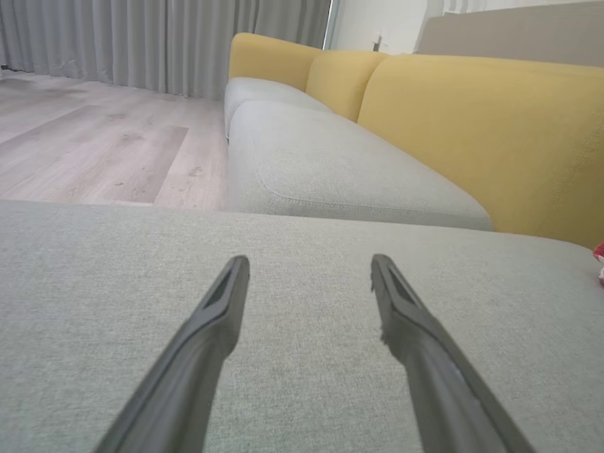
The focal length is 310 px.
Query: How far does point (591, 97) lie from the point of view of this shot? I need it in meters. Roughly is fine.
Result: The camera is 0.57 m from point (591, 97).
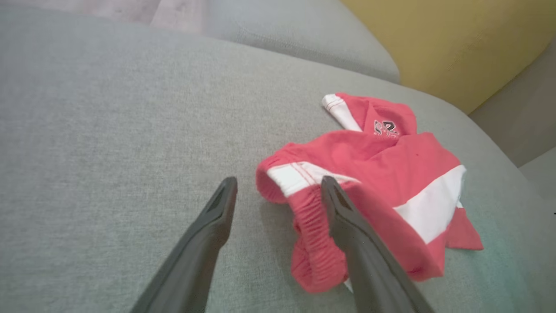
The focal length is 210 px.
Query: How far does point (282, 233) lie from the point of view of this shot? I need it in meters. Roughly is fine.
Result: The camera is 0.16 m from point (282, 233).
